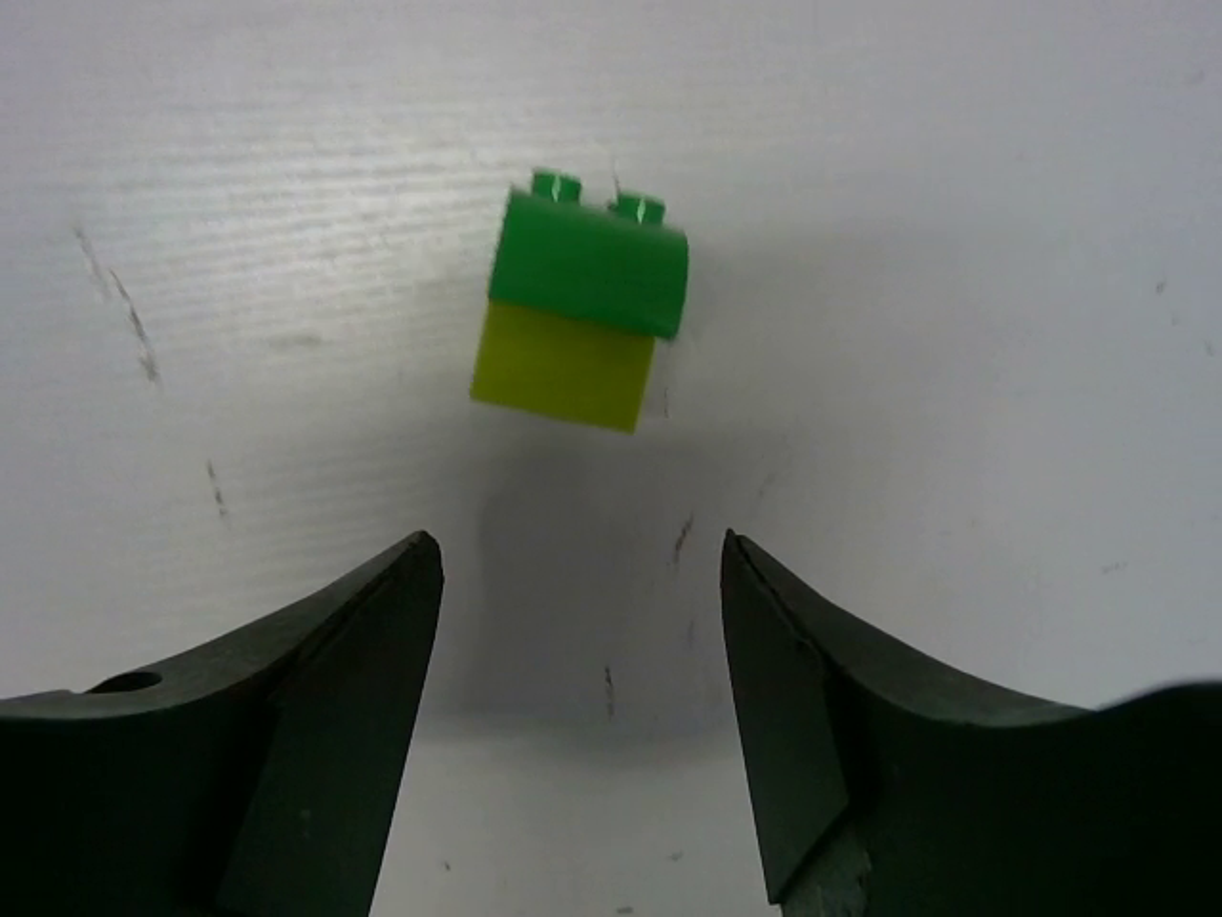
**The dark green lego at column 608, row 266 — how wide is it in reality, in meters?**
0.02

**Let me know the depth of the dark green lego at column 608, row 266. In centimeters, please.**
13

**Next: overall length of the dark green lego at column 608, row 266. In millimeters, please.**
32

